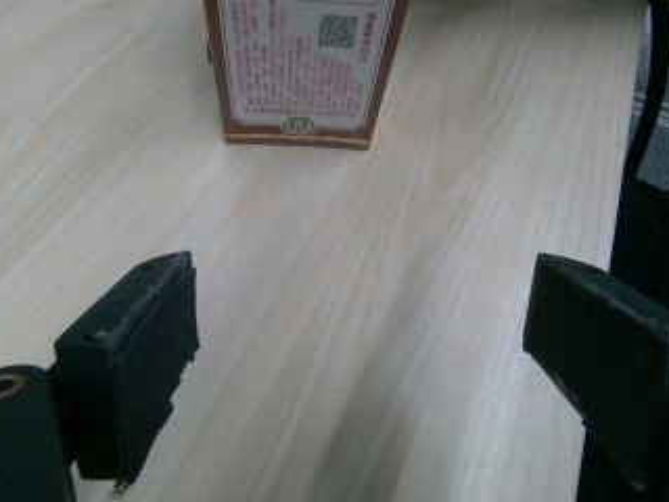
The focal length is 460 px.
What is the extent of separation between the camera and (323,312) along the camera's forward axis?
15.0 centimetres

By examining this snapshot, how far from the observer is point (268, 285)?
0.15 m

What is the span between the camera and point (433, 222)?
0.17 meters

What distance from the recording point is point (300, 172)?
0.18m

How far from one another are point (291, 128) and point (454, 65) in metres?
0.10

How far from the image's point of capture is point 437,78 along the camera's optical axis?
21.3 centimetres

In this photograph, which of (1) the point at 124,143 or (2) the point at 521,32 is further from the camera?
(2) the point at 521,32

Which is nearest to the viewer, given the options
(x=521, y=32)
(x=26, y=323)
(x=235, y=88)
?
(x=26, y=323)

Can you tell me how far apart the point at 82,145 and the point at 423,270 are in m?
0.14

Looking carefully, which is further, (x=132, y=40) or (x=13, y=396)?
(x=132, y=40)

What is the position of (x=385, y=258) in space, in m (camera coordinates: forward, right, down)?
(0.163, 0.018, 0.003)

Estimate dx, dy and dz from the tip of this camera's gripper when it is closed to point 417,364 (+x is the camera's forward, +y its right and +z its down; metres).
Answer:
(0.031, 0.020, 0.029)

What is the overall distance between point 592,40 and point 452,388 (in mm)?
207

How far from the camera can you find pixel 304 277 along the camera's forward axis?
156 millimetres

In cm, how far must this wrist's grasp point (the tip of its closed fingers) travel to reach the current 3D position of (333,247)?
5.0

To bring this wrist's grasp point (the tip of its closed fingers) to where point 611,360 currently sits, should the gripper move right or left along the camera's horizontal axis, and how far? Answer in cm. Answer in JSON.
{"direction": "right", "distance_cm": 3.8}

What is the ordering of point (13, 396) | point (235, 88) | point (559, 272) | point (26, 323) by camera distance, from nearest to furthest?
point (13, 396)
point (559, 272)
point (26, 323)
point (235, 88)

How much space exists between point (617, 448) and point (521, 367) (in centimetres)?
7.8

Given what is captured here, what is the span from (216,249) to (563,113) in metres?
0.17

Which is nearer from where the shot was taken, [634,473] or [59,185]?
[634,473]

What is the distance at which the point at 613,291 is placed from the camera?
0.08m

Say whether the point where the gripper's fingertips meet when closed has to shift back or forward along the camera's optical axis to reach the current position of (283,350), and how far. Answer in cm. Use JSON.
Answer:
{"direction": "forward", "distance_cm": 2.9}

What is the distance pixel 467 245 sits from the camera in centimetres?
16.9

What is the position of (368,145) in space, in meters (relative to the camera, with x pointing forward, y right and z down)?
(0.184, 0.014, -0.043)

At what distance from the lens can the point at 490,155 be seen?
0.19 meters

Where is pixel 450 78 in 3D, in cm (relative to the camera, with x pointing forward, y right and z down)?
(21.4, 5.4, -8.1)

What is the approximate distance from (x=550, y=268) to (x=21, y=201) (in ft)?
0.56
